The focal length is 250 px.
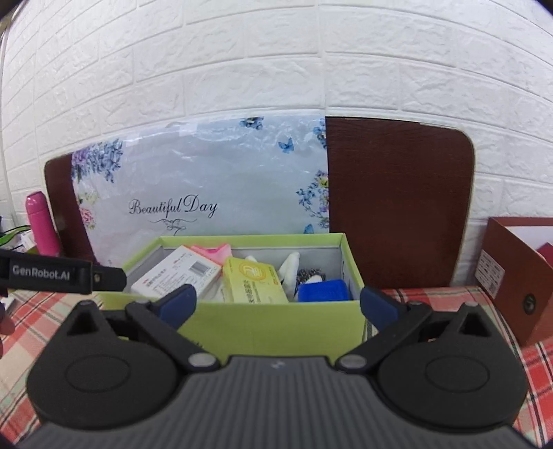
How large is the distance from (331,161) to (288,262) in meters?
0.141

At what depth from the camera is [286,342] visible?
21.3cm

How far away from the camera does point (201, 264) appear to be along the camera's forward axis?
1.050 ft

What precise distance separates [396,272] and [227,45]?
0.411 metres

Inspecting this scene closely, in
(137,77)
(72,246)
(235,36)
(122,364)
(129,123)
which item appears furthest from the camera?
(72,246)

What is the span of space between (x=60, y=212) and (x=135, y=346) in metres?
0.624

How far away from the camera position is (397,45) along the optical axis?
0.254 meters

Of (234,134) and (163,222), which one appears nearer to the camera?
(234,134)

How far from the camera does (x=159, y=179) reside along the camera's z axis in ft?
1.185

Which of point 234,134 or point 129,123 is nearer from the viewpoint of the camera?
point 234,134

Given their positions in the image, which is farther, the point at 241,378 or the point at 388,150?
the point at 388,150

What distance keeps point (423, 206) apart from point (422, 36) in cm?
24.3

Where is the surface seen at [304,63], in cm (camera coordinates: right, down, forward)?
(3.6, -21.1, 28.9)

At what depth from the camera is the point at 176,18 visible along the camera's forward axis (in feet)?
0.922

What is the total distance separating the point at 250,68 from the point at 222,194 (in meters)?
0.182

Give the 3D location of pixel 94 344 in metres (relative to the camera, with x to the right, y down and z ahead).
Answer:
(-0.050, 0.033, 0.052)

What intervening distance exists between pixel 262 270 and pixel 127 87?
1.227ft

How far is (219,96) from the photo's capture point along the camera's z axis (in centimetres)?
32.5

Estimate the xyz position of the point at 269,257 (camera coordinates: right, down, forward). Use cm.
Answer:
(-1.0, 4.6, 35.3)

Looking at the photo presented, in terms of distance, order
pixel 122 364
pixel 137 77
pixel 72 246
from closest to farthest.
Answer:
pixel 122 364
pixel 137 77
pixel 72 246

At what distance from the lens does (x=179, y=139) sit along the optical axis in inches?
13.12

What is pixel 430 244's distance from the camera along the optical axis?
323 mm

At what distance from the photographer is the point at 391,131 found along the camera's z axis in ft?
0.932
